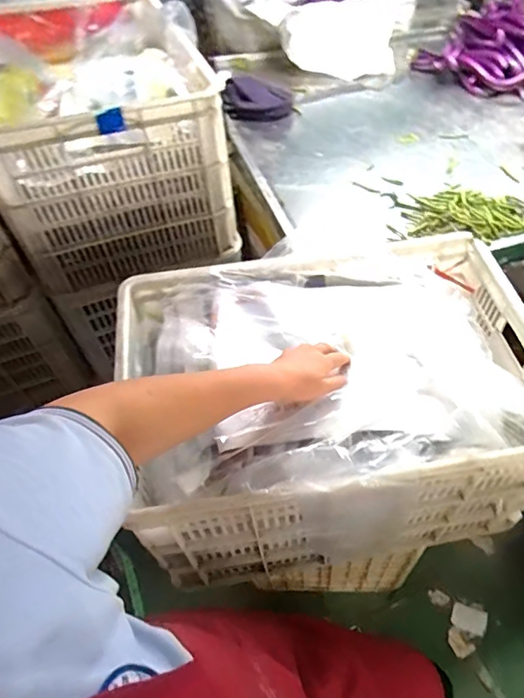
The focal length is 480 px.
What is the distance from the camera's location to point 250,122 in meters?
1.345

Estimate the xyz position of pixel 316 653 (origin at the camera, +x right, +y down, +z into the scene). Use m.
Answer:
(0.064, 0.361, 0.523)

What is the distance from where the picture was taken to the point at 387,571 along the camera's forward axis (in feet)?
3.595

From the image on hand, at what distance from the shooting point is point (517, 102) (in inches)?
50.14

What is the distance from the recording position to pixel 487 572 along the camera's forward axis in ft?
4.149

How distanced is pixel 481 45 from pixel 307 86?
1.557ft

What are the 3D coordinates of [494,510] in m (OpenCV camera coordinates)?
(0.358, 0.249, 0.673)

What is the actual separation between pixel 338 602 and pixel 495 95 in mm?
1475

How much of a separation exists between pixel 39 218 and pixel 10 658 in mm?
876

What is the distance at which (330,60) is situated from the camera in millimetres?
1484

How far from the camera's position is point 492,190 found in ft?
3.574

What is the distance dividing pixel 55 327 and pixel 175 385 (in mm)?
737

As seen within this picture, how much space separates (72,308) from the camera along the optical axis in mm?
1080

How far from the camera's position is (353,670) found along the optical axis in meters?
0.508

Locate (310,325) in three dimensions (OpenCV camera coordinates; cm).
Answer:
(7.6, -3.2, 71.6)

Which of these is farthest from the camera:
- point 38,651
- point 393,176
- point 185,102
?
point 393,176

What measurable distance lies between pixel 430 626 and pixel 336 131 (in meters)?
1.349

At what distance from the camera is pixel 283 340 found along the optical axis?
715 mm

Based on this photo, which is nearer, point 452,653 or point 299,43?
point 452,653

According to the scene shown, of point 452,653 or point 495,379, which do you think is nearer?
point 495,379

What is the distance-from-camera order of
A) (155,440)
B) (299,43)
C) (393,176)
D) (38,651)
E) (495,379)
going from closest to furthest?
1. (38,651)
2. (155,440)
3. (495,379)
4. (393,176)
5. (299,43)

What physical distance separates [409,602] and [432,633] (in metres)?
0.100
